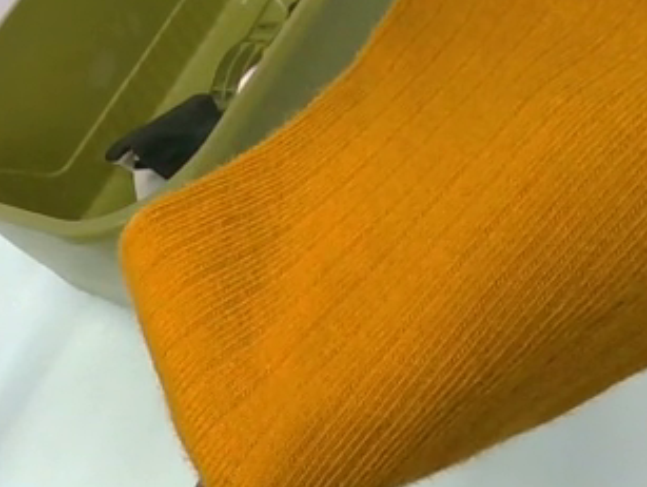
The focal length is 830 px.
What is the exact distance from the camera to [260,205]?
0.389 ft

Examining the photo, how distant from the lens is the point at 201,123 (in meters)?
0.621

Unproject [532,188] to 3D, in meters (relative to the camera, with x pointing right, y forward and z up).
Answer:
(0.023, 0.098, 0.006)

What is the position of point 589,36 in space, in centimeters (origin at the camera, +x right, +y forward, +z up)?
(3.0, 10.3, 2.4)

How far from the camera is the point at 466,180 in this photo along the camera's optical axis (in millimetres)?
105

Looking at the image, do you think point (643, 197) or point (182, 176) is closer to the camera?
point (643, 197)

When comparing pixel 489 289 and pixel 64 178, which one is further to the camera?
pixel 64 178

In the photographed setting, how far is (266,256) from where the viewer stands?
0.114m

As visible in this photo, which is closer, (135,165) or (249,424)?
(249,424)

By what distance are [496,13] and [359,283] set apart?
3.8 cm

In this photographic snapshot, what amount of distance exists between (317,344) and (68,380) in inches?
21.37

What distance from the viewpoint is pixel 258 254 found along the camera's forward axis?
4.52 inches

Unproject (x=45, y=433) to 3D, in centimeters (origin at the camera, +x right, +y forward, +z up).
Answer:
(-20.8, 58.5, -14.0)

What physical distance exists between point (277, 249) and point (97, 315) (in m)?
0.543

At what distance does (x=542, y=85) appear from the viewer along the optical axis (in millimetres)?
104

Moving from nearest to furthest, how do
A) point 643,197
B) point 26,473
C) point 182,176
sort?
point 643,197
point 182,176
point 26,473

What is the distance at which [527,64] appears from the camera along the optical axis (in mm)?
106

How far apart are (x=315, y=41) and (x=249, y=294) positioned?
37.0 cm

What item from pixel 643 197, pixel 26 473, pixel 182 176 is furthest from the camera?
pixel 26 473

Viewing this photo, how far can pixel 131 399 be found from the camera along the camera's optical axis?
1.858 ft

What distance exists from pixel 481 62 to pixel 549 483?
1.168ft

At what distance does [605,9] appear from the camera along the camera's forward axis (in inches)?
4.01
